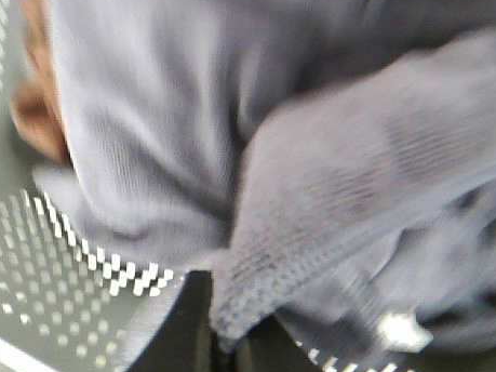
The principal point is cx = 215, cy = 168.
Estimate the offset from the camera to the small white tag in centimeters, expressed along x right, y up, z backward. (10.2, -8.9, -29.3)
